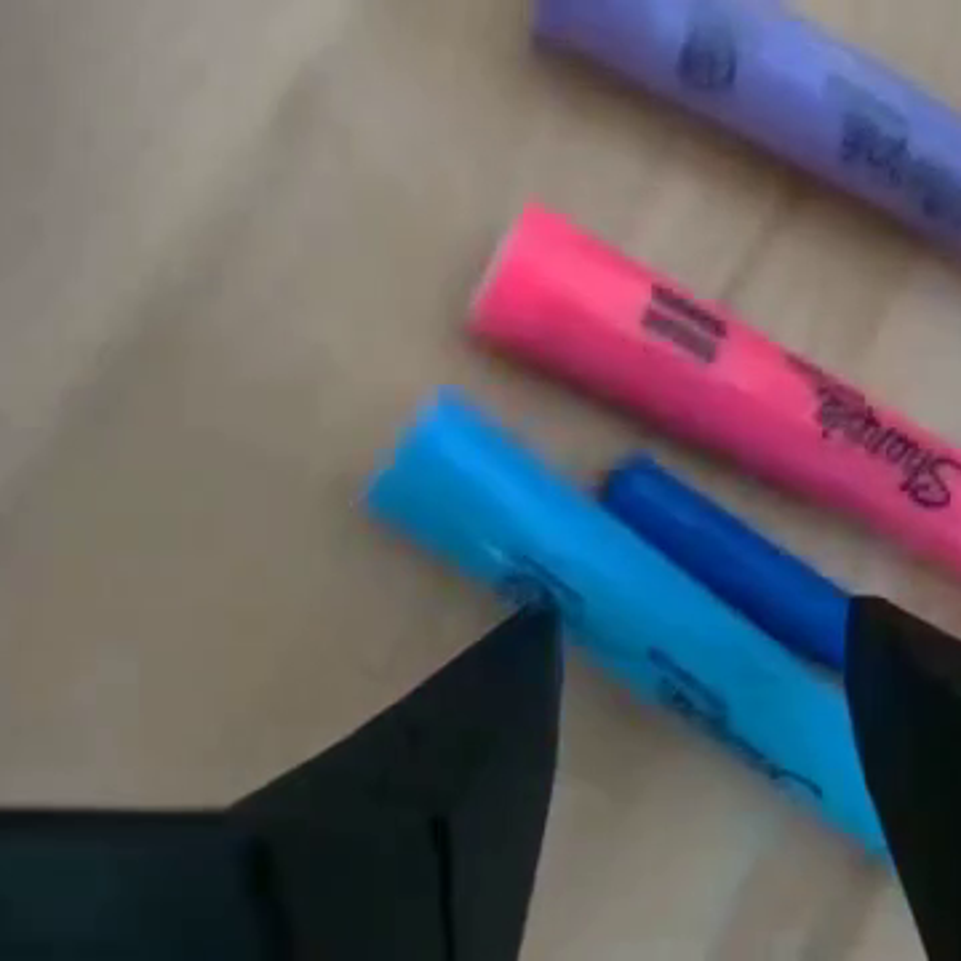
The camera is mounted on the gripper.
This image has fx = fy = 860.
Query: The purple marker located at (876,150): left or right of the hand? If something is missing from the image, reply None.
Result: right
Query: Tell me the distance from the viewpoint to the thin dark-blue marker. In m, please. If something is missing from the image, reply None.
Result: 0.116 m
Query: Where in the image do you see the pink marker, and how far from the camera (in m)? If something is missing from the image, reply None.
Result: (810,431), 0.117 m
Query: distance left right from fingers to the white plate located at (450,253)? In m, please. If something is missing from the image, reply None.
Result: None
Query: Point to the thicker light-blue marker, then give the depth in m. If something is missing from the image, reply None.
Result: (609,615), 0.107 m
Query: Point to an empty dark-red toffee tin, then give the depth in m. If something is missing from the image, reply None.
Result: None
